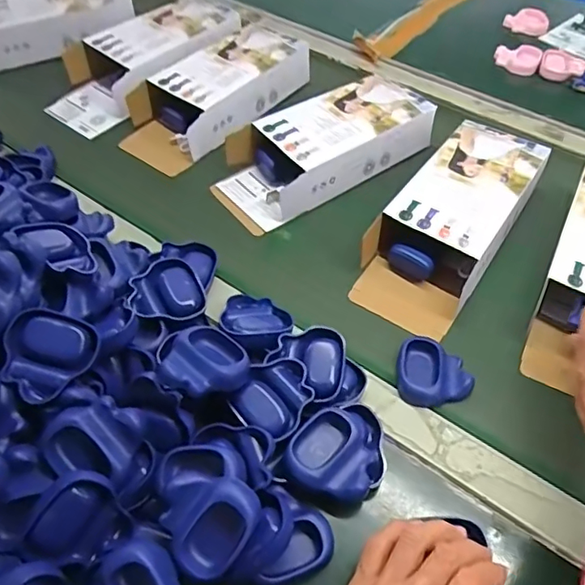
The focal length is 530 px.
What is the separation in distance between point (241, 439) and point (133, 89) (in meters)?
0.427

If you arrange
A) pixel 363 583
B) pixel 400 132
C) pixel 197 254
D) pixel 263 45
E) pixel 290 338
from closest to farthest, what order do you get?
pixel 363 583 → pixel 290 338 → pixel 197 254 → pixel 400 132 → pixel 263 45

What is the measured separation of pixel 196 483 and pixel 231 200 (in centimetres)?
31.4

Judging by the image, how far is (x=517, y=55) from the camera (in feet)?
2.379

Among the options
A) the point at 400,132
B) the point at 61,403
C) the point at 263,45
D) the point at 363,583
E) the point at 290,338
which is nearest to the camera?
the point at 363,583

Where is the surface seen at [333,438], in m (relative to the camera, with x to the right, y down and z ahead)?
(0.030, 0.107, 0.390)

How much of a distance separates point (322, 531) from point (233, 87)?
1.514 ft

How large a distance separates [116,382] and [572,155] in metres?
0.548

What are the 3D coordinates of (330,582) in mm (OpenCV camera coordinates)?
(26, 198, 365)

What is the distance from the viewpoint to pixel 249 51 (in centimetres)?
63.4

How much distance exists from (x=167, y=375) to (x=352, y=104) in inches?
14.66

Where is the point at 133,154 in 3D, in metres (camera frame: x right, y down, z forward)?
(-0.178, -0.154, 0.595)

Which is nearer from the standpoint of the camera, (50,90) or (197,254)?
(197,254)

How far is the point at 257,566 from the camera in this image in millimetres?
337

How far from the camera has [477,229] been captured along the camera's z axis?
1.570ft

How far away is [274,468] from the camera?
15.35 inches

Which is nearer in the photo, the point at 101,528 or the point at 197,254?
the point at 101,528

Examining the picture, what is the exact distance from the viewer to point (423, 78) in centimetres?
70.7

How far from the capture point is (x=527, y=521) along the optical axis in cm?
37.5

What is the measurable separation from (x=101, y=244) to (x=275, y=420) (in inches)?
8.38

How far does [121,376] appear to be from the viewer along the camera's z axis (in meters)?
0.412

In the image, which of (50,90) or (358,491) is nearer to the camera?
(358,491)

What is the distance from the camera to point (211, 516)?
331 mm
